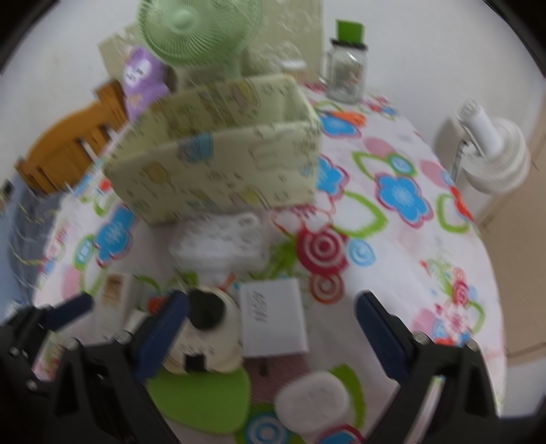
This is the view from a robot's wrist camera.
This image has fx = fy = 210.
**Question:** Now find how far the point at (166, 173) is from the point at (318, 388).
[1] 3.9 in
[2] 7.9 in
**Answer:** [2] 7.9 in

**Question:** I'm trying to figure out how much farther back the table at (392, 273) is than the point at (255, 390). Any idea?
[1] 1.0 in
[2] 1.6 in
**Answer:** [2] 1.6 in

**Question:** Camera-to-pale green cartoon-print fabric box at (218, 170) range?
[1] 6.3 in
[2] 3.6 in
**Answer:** [1] 6.3 in

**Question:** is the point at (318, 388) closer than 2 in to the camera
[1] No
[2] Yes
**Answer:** [1] No

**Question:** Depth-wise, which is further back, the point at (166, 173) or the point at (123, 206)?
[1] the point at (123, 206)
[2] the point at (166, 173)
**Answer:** [1] the point at (123, 206)

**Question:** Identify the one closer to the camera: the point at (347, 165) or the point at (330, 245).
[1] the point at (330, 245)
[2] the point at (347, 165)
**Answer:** [1] the point at (330, 245)

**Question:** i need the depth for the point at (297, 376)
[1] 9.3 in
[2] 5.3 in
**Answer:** [2] 5.3 in

